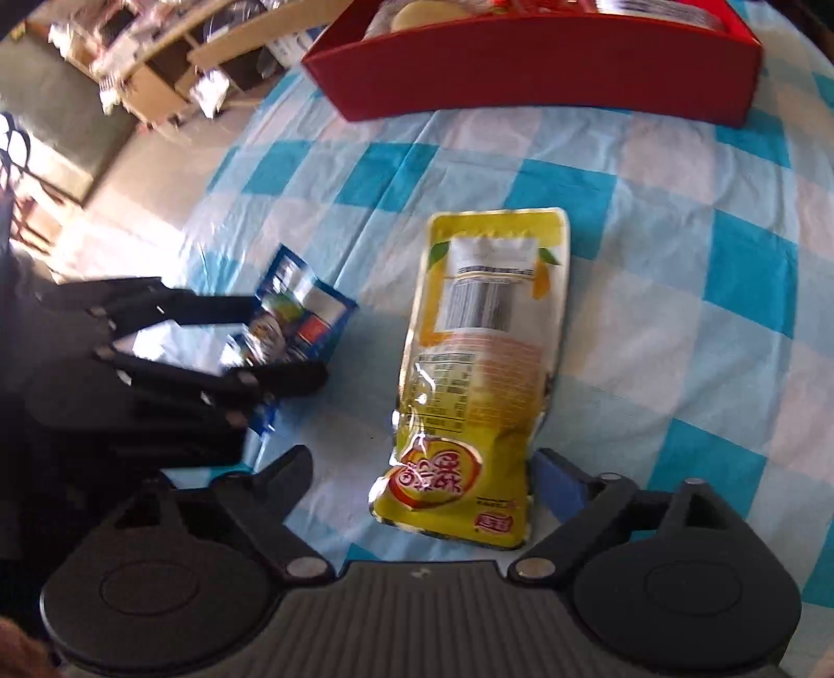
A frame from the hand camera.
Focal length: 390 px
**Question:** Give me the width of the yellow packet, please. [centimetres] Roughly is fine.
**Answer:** 7

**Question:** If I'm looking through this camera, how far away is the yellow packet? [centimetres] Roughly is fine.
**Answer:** 16

